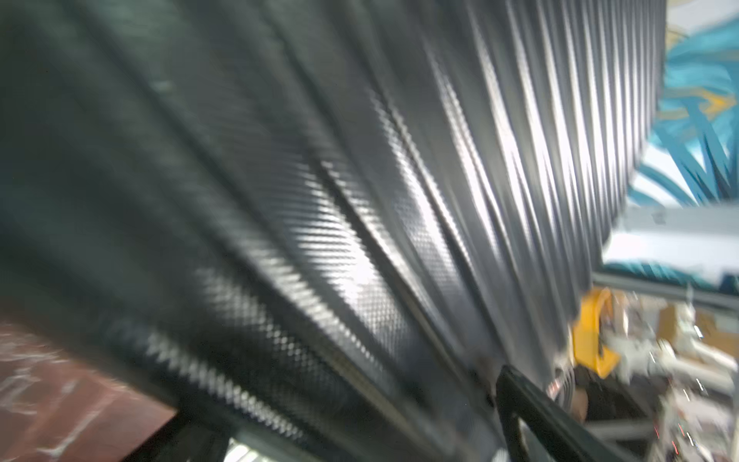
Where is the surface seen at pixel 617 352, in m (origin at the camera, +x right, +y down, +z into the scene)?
(0.703, 0.324, 0.731)

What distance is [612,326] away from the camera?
723 millimetres

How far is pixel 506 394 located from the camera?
0.088 metres

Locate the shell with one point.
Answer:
(359,200)

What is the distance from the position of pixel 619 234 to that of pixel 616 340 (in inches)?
24.19

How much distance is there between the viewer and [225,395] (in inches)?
2.87

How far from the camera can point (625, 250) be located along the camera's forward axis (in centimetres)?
32.6

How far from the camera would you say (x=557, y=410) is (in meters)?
0.071

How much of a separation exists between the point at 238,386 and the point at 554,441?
87 mm

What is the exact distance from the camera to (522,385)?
8.2cm

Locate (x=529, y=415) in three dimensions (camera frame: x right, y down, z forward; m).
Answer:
(0.047, 0.051, 0.076)

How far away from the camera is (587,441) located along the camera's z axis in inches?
2.44

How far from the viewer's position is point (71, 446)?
181 millimetres
